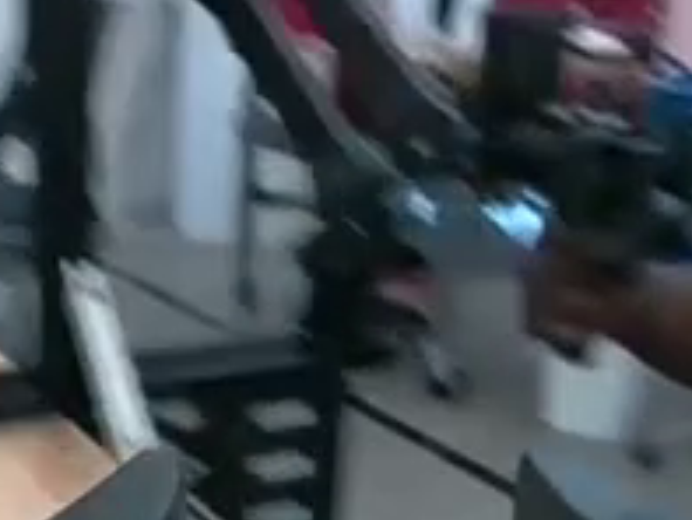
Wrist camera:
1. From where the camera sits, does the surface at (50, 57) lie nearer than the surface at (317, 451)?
yes
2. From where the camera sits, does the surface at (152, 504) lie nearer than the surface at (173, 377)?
yes
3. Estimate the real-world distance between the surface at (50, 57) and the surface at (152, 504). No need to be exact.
763 millimetres
